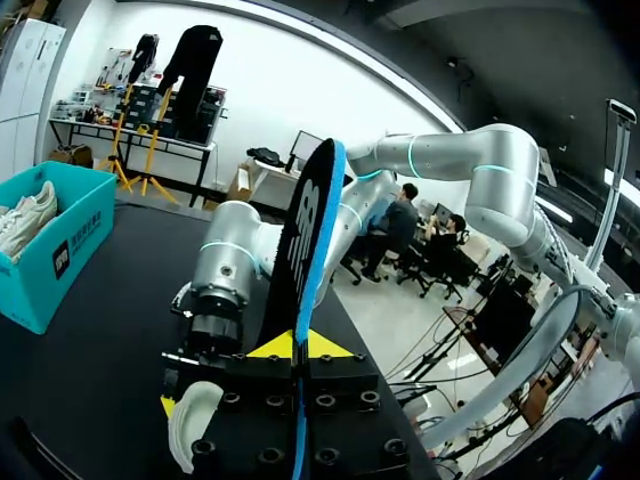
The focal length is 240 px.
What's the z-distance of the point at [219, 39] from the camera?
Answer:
1.354 meters
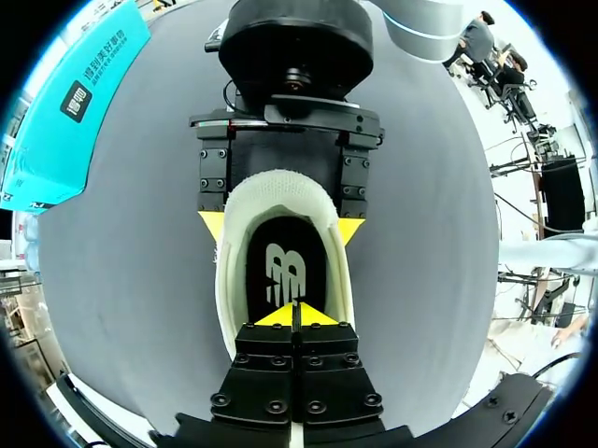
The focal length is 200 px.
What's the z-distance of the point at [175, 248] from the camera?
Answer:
0.170 meters
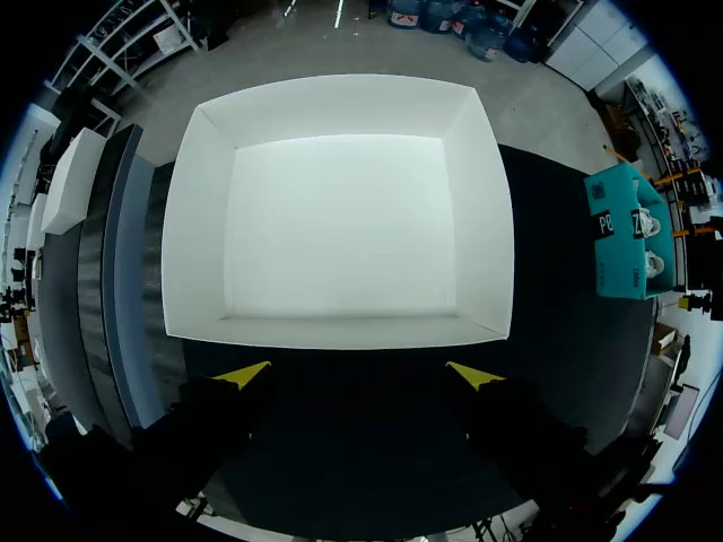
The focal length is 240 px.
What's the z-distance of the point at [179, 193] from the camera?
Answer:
0.219 meters
